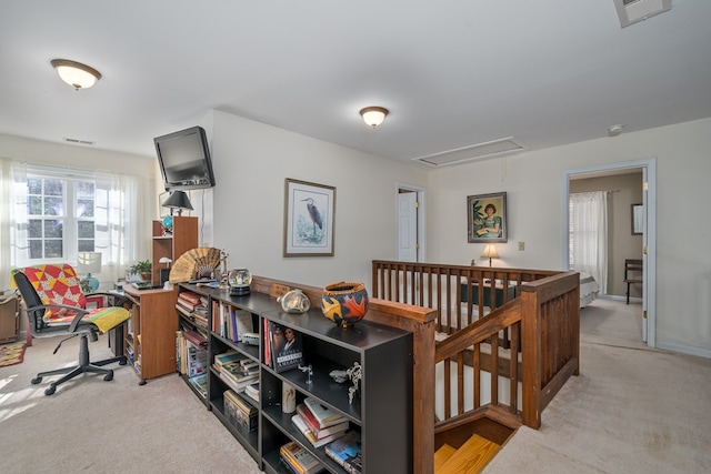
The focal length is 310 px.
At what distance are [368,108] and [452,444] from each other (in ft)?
9.89

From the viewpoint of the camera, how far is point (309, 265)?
13.0 ft

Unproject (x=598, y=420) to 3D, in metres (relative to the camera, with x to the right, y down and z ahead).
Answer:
(1.59, 1.20, 2.04)

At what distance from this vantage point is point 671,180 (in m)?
3.52

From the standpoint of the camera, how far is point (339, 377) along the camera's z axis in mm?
1563

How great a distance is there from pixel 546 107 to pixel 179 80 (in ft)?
11.0

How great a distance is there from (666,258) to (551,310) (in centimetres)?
246

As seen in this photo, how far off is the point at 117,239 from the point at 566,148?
21.3ft

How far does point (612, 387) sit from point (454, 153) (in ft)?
10.8

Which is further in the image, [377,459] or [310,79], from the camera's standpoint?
[310,79]

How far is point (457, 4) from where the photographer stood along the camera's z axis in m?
1.72

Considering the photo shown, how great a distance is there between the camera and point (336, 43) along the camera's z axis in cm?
205

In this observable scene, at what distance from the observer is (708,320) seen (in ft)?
10.7

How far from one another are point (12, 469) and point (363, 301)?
7.31 feet

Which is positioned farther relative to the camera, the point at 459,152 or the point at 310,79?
the point at 459,152

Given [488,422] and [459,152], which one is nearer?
[488,422]

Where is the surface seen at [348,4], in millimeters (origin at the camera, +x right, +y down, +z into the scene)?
(-40, -1276, 1718)

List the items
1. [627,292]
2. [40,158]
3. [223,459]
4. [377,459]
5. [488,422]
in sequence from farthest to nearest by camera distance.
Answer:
[627,292]
[40,158]
[488,422]
[223,459]
[377,459]

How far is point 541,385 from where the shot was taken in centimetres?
215

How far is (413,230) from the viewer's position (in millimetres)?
5277

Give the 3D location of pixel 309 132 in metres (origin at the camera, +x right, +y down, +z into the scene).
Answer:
(-0.56, -1.27, 3.80)

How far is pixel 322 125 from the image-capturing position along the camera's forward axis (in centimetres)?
357

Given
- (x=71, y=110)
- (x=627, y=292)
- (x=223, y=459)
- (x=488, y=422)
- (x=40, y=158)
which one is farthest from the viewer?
(x=627, y=292)
